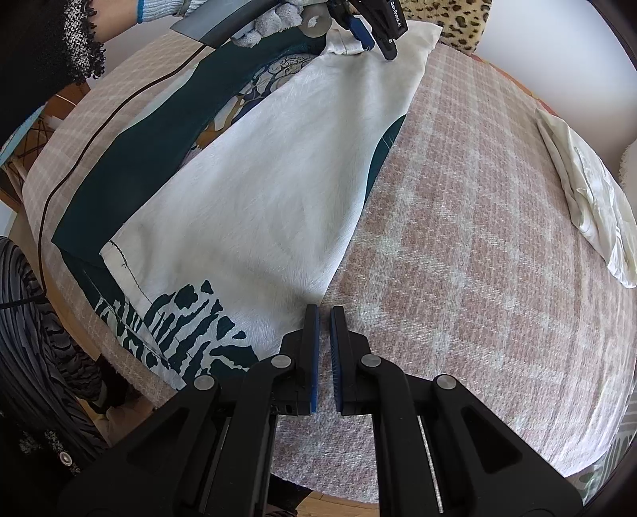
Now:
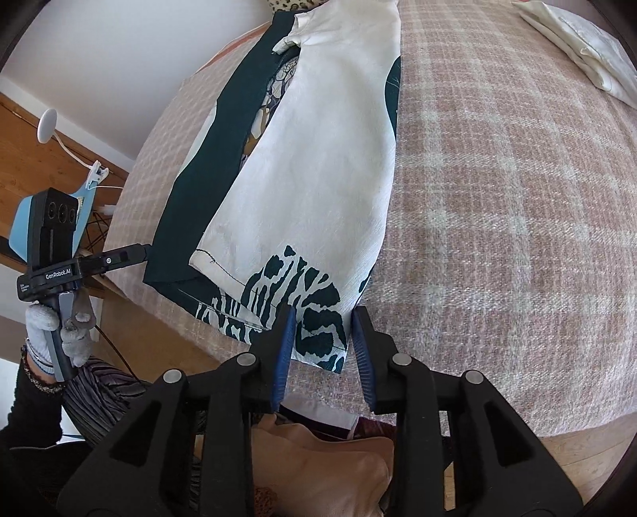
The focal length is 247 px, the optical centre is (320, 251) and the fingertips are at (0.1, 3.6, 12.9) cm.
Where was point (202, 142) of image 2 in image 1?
[161, 105]
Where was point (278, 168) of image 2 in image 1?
[224, 180]
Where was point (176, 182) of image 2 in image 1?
[118, 138]
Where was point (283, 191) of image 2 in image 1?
[220, 211]
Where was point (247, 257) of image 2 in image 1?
[161, 273]
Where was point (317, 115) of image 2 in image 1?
[292, 137]
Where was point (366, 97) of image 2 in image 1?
[352, 143]
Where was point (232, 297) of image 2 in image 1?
[135, 310]
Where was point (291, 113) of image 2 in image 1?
[266, 120]
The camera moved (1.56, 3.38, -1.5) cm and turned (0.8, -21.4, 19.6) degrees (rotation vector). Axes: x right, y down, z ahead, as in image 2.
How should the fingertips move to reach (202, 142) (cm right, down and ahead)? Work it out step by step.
In image 1: (161, 105)
Lens distortion: too large to triangulate
Depth by eye ≈ 25.0 cm
Right of the camera ≈ -14.1 cm
Down from the camera ≈ -13.0 cm
From the fingertips = (right, down, depth) - fingertips = (-14.1, -13.0, 25.0) - (0.1, 3.6, 12.9) = (-14.2, -16.6, 12.1) cm
Would the fingertips close on that exact spot? no
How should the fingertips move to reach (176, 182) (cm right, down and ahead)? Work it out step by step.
In image 1: (118, 138)
Lens distortion: too large to triangulate
Depth by eye ≈ 24.5 cm
Right of the camera ≈ -16.9 cm
Down from the camera ≈ -8.1 cm
From the fingertips = (right, down, depth) - fingertips = (-16.9, -8.1, 24.5) - (0.1, 3.6, 12.9) = (-17.0, -11.7, 11.6) cm
Would the fingertips close on that exact spot? no
